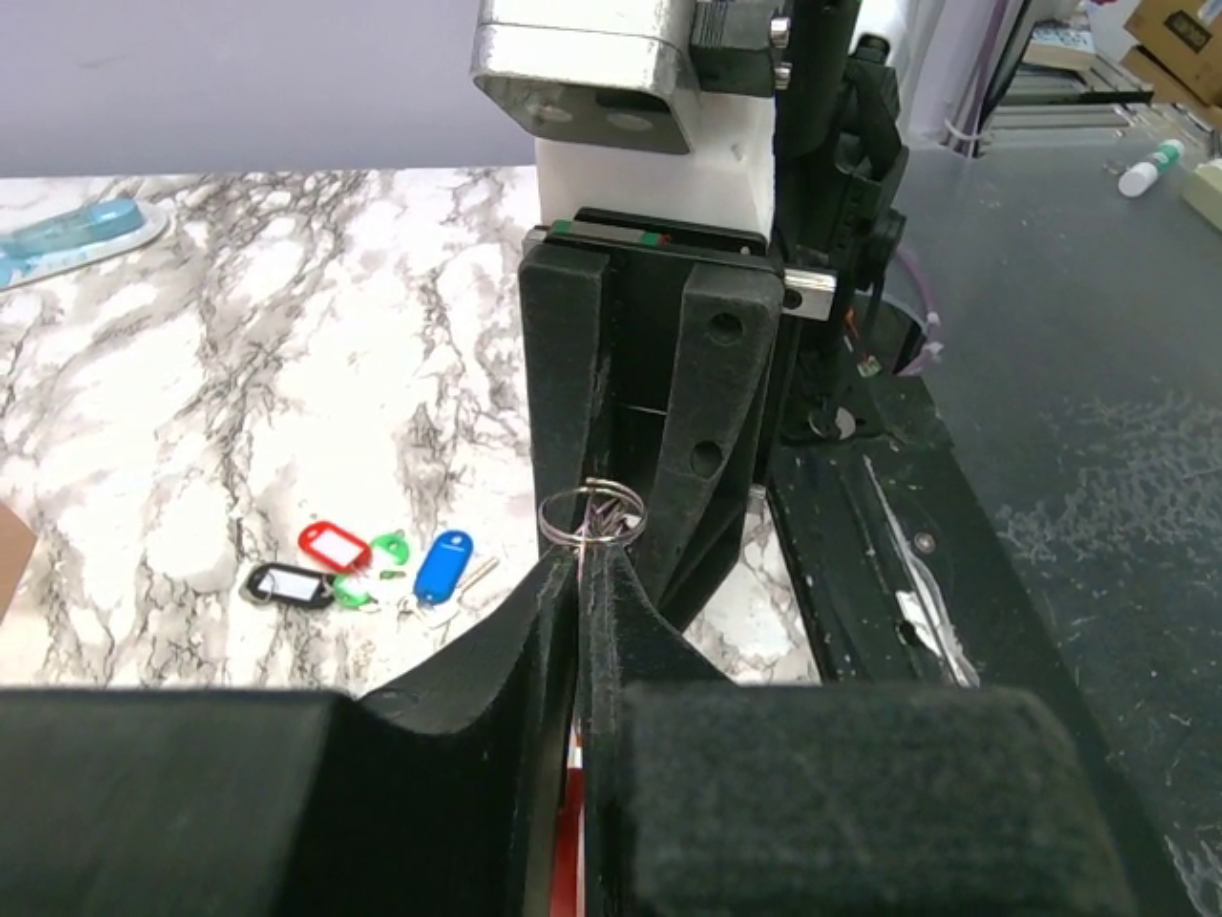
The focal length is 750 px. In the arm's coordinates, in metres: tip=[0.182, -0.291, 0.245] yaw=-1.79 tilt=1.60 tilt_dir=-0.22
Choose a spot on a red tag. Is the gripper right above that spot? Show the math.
Red tag: pixel (337, 549)
Spot straight below the gripper: (585, 862)
Offset right in the image ≈ -0.139 m
Offset up in the image ≈ 0.154 m
Image right, in the arm's axes = (cos(yaw), sin(yaw)) = (cos(-1.79), sin(-1.79)) = (-0.217, -0.976)
Image up, in the arm's axes = (-sin(yaw), cos(yaw)) = (0.976, -0.217)
Move = offset right × image right + offset up × image up = -0.139 × (-0.217, -0.976) + 0.154 × (0.976, -0.217) = (0.180, 0.102) m
New position = tip + move = (0.182, -0.291) + (0.180, 0.102) = (0.362, -0.189) m
Distance to move = √(0.180² + 0.102²) = 0.207 m
Lined up (within 0.02 m)? 0.207 ≥ 0.02, so no
